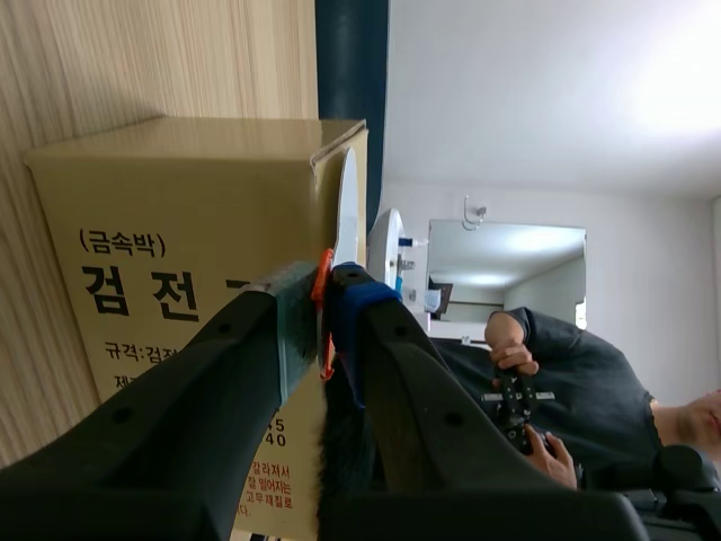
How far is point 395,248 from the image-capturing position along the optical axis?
266.2 cm

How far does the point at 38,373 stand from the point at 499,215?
2.78m

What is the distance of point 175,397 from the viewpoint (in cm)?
6.6

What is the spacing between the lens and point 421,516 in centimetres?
4.1

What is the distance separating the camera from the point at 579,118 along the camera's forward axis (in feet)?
6.32

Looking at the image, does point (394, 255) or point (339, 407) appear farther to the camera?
point (394, 255)

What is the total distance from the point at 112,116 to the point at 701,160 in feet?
8.59

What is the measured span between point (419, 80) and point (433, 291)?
4.626 feet

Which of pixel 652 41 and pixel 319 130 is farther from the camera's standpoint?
pixel 652 41

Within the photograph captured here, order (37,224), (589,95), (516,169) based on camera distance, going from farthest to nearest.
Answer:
(516,169), (589,95), (37,224)

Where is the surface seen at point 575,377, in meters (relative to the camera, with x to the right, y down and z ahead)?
(0.470, 0.248, 0.992)

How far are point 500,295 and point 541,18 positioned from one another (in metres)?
2.04

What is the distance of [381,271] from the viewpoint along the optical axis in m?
2.43

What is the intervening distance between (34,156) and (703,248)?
308.0 centimetres

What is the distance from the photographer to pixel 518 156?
234.4 cm

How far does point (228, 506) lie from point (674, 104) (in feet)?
7.14

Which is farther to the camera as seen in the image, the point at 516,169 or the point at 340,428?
the point at 516,169

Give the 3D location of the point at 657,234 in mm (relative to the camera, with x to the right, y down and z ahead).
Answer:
(1683, -188, 2532)

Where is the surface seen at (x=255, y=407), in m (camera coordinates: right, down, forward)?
(-0.023, 0.029, 0.091)

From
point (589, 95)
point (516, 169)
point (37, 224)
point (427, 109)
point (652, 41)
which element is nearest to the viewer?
point (37, 224)

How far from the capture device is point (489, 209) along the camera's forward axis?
109.07 inches

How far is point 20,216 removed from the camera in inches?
5.97

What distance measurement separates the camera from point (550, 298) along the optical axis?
9.770ft
